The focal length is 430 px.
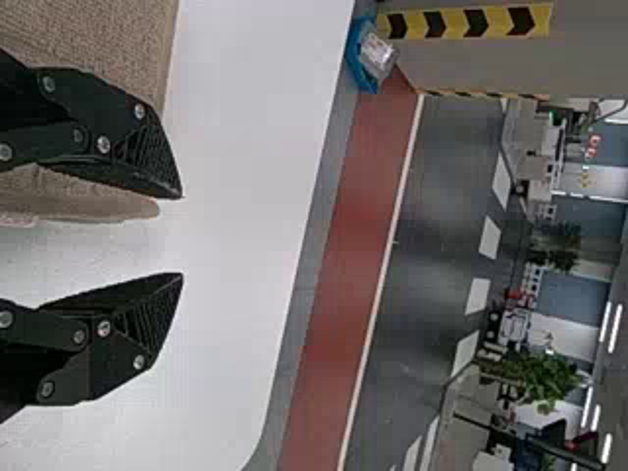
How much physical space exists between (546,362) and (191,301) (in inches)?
369.20

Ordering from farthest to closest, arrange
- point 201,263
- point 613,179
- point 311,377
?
point 613,179, point 311,377, point 201,263

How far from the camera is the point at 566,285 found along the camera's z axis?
13462mm

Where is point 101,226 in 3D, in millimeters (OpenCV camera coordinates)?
(-112, -5, 227)

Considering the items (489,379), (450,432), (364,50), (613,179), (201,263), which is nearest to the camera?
(201,263)

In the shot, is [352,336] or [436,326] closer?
[352,336]

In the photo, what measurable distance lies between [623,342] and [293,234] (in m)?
11.47

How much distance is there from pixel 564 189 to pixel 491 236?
7.83 meters

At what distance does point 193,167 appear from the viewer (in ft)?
0.88

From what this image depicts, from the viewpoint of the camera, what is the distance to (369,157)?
2.42m

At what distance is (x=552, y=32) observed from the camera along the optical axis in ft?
5.72

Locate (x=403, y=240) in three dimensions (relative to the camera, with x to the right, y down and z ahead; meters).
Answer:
(0.677, 0.038, 3.212)

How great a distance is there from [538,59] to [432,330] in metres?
3.22

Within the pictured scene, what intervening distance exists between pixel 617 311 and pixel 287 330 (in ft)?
39.04

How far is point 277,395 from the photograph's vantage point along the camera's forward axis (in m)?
2.04

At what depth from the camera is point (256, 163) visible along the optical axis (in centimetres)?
31.7

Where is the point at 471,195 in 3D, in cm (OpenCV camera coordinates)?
(189.0, -48.0, 502.8)

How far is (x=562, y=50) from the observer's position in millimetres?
1857

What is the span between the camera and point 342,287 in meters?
2.43

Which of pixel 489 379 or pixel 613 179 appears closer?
pixel 489 379

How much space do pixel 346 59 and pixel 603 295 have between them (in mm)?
14349

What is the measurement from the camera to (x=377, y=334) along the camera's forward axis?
10.225 feet

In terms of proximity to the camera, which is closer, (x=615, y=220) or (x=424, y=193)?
(x=424, y=193)
